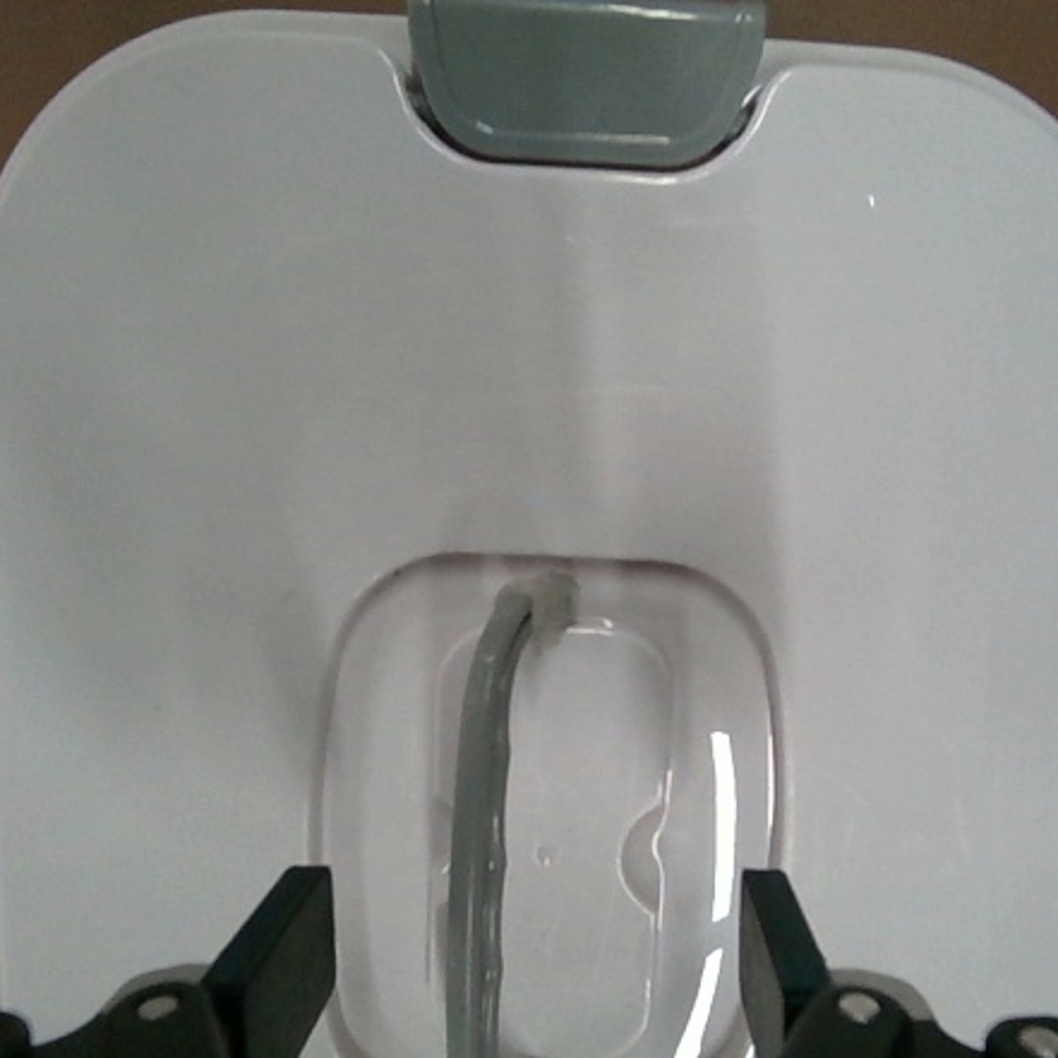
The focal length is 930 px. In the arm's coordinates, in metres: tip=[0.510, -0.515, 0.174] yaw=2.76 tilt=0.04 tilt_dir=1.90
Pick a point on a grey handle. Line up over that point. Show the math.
Grey handle: pixel (478, 864)
Where the gripper would land: (539, 860)
Offset right in the picture ≈ -0.012 m
Offset up in the picture ≈ 0.003 m
Picture right, in the arm's axes = (cos(yaw), sin(yaw)) = (cos(2.76), sin(2.76)) = (-0.928, 0.372)
Picture up, in the arm's axes = (-sin(yaw), cos(yaw)) = (-0.372, -0.928)
Move = offset right × picture right + offset up × picture up = -0.012 × (-0.928, 0.372) + 0.003 × (-0.372, -0.928) = (0.010, -0.007) m
Goal = tip + move = (0.510, -0.515) + (0.010, -0.007) = (0.520, -0.522) m
Length of the move = √(0.010² + (-0.007)²) = 0.012 m
Lined up to begin with (within 0.02 m)? 0.012 < 0.02, so yes
